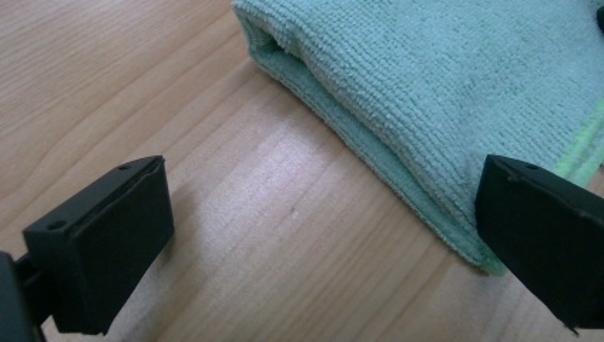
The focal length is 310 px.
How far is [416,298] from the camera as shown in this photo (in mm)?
94

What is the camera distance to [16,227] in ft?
0.312

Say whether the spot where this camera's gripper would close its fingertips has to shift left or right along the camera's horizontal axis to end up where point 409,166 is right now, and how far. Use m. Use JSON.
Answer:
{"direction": "right", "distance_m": 0.021}

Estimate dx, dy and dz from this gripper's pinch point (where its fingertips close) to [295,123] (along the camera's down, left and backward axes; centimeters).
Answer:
(-1.9, 1.2, -0.1)

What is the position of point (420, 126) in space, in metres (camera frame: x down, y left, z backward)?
(-0.013, -0.033, -0.087)

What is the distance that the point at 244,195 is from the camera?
0.102 metres

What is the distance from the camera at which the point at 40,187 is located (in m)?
0.100

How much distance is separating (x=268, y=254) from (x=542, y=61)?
11.4cm

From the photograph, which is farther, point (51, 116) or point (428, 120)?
point (51, 116)

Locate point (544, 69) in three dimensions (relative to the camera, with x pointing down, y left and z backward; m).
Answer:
(-0.035, -0.084, -0.106)

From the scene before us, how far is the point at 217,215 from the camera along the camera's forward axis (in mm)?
99

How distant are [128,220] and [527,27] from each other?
0.456 feet

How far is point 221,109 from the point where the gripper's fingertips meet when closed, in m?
0.046

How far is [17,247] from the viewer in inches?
3.66

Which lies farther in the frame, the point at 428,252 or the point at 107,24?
the point at 107,24

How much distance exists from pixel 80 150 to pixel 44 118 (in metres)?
0.019

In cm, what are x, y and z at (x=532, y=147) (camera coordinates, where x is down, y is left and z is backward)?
(-0.7, -7.2, -9.6)

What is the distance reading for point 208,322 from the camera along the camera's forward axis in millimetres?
89

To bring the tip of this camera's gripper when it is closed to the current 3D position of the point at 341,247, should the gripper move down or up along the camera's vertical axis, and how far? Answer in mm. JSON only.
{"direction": "down", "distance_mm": 22}

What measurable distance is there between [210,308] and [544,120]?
4.74 inches

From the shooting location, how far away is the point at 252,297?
3.60 inches

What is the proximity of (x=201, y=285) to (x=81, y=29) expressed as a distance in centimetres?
11.2

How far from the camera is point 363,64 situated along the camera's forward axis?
89 mm

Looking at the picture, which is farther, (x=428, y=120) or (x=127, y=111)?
(x=127, y=111)
